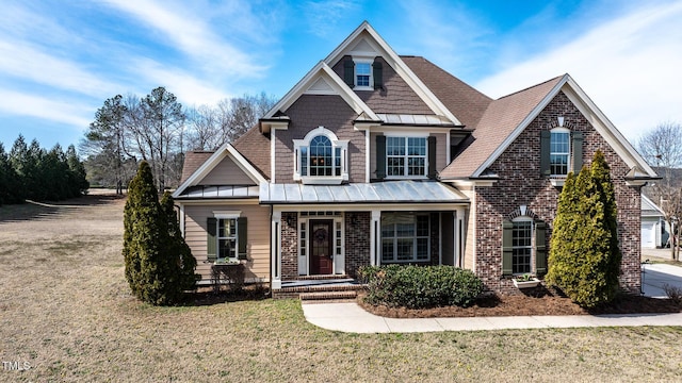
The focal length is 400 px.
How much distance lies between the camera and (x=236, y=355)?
27.7ft

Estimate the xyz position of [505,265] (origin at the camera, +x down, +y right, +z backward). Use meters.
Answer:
(2.39, 5.32, -12.84)

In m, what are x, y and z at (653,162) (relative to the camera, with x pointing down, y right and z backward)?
(-2.45, 26.12, -33.16)

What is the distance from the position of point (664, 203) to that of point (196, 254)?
92.6 feet

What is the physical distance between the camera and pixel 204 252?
46.8 feet

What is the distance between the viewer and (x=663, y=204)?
25.9m

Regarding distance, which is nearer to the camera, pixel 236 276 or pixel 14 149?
pixel 236 276

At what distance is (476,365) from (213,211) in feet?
32.8

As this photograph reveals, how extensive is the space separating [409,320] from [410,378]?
11.1 feet

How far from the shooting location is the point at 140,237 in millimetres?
11922

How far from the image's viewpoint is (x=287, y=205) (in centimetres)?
1278

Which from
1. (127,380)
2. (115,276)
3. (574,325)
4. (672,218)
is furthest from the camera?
(672,218)

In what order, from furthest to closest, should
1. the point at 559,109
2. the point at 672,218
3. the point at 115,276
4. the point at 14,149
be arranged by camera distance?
1. the point at 14,149
2. the point at 672,218
3. the point at 115,276
4. the point at 559,109

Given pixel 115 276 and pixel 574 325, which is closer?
pixel 574 325

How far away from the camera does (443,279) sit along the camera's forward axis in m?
12.1

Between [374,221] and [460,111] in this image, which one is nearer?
[374,221]

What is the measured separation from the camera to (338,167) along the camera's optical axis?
1449 centimetres

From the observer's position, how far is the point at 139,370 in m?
7.73

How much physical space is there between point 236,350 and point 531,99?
12247mm

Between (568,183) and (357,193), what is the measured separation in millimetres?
6670

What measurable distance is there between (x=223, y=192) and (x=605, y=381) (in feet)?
39.5

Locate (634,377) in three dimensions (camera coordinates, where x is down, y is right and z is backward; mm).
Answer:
(3642, 5750, -7777)

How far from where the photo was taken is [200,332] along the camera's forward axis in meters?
9.77
